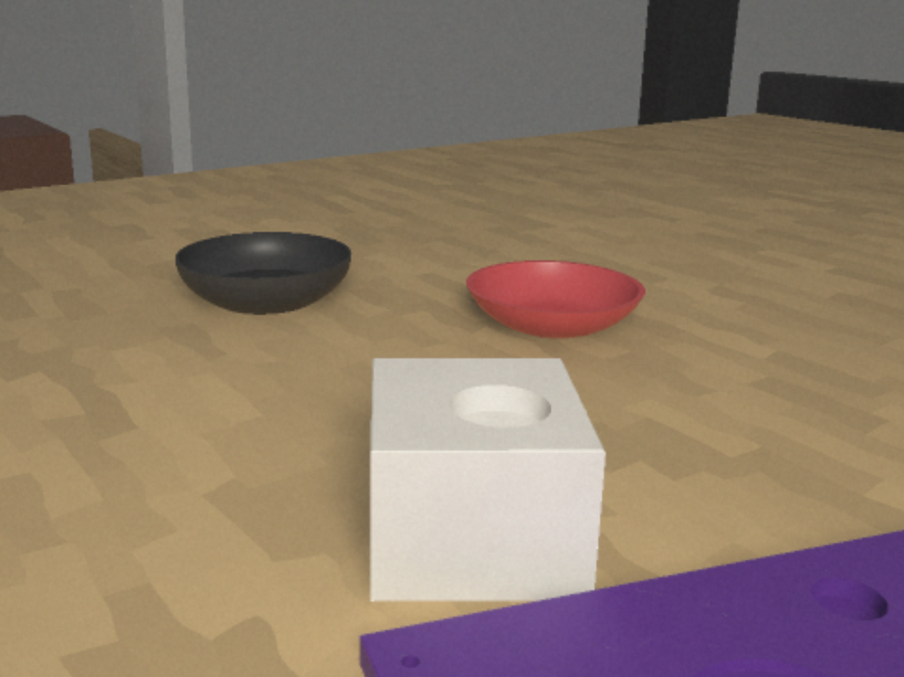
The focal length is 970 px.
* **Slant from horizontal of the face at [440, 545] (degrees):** 90°
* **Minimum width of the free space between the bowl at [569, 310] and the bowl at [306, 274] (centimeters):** 6.2 centimeters
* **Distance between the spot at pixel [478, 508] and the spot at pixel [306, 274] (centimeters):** 23.3 centimeters
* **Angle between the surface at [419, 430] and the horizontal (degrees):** 0°
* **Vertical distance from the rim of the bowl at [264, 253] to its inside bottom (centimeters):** 1.9 centimeters
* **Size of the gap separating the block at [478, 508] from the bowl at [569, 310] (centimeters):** 11.7 centimeters
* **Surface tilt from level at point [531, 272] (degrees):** 54°
